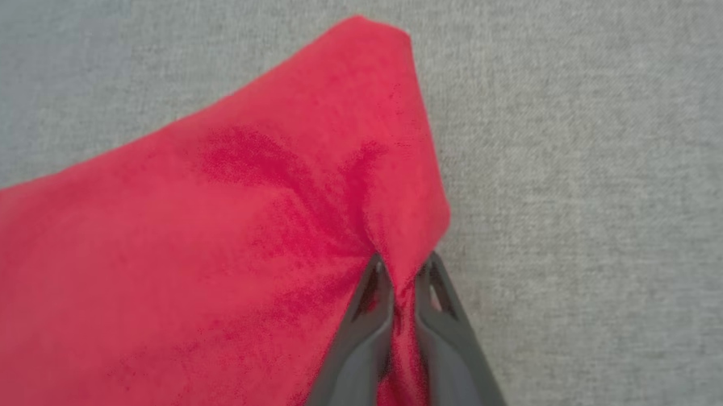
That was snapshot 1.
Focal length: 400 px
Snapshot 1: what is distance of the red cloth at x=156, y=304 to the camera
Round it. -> Relative to the camera, the red cloth at x=156, y=304 sits at a depth of 13 cm.
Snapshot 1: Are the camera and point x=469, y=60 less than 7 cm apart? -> no
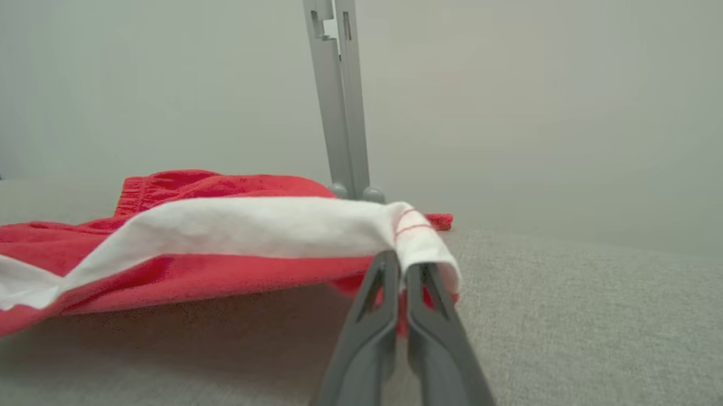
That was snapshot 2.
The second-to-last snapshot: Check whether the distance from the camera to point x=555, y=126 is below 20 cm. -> yes
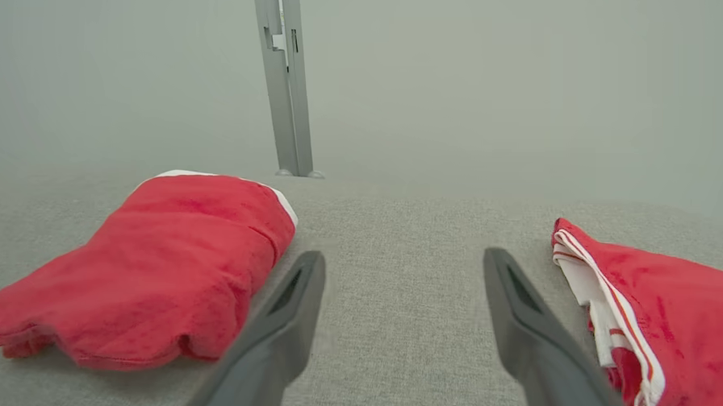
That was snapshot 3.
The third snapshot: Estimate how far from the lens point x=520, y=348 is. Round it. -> Point x=520, y=348 appears at a camera distance of 8 cm.
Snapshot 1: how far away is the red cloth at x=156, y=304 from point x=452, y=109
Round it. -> As the crow flies, point x=452, y=109 to the red cloth at x=156, y=304 is 11 cm.
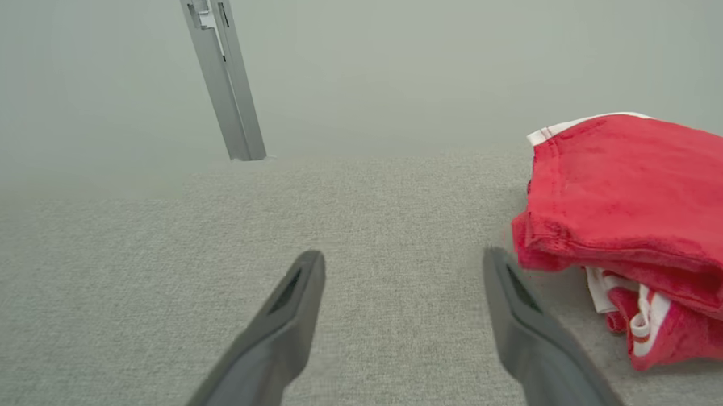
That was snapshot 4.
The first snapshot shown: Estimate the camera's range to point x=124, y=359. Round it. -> The image puts point x=124, y=359 at a depth of 12 cm.
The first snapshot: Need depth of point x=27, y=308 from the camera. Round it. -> The image puts point x=27, y=308 at a depth of 13 cm.
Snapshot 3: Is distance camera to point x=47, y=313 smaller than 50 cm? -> yes
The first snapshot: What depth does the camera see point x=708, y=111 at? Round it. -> The distance between the lens and point x=708, y=111 is 11 cm.
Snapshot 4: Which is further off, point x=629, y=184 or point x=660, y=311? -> Between point x=629, y=184 and point x=660, y=311, the more distant from the lens is point x=629, y=184.
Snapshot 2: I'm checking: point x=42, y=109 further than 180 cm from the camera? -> no
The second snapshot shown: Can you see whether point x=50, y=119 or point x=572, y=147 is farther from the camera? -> Of point x=50, y=119 and point x=572, y=147, the one farther from the camera is point x=50, y=119.
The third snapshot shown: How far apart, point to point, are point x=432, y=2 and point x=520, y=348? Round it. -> Measured in 3D, the distance from point x=432, y=2 to point x=520, y=348 is 66 cm.
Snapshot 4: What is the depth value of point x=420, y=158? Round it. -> Measured from the camera, point x=420, y=158 is 42 cm away.
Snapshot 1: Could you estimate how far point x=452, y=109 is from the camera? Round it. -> In camera coordinates, point x=452, y=109 has a depth of 13 cm.
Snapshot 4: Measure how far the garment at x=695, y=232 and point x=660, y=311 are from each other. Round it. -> Measured point to point, the garment at x=695, y=232 and point x=660, y=311 are 4 cm apart.
